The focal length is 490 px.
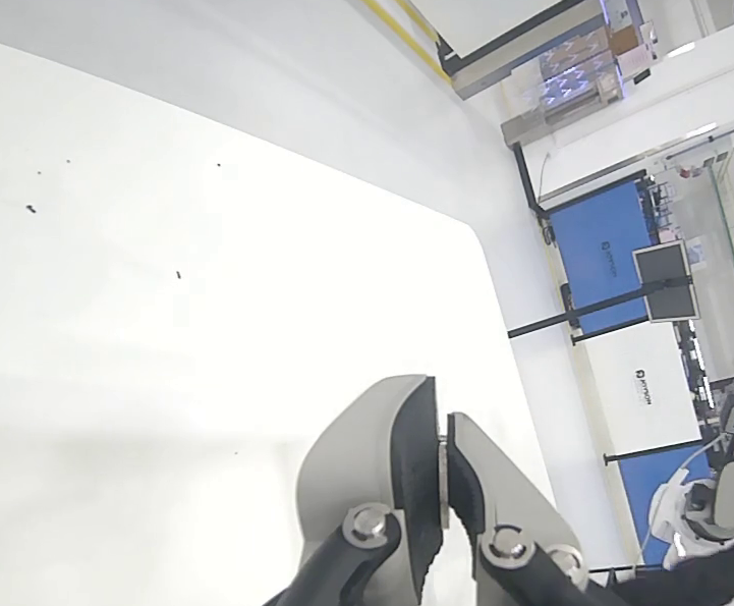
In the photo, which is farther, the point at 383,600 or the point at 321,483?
the point at 321,483

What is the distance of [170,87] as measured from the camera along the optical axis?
157.0 cm

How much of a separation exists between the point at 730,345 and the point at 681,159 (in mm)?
2118

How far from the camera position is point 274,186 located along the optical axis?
1.426 feet

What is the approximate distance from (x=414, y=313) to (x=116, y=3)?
1435mm

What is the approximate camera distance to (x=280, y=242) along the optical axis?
0.41 m

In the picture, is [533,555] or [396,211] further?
[396,211]

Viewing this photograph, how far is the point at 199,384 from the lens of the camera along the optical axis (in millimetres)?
298

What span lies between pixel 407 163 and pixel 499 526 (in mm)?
2812

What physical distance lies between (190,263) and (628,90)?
16.244ft

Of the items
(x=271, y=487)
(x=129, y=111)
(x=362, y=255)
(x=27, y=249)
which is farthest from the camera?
(x=362, y=255)

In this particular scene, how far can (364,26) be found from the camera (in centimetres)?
288.4

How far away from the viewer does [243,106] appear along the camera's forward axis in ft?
5.95

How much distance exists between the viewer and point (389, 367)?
48.1cm

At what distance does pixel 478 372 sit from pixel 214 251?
0.43 m

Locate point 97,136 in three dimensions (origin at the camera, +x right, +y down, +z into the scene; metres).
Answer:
(-0.149, -0.090, 0.314)

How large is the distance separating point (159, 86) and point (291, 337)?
1402mm

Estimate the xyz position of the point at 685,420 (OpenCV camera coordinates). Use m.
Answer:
(2.921, 1.009, 3.988)

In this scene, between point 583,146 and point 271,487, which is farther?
point 583,146

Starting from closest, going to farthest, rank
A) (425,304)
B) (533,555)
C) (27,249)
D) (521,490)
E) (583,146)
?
(533,555) < (521,490) < (27,249) < (425,304) < (583,146)

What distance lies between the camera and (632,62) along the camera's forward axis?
13.909 ft

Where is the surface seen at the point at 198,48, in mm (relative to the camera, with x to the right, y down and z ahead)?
(-507, -764, 1736)

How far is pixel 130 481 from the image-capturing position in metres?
0.24
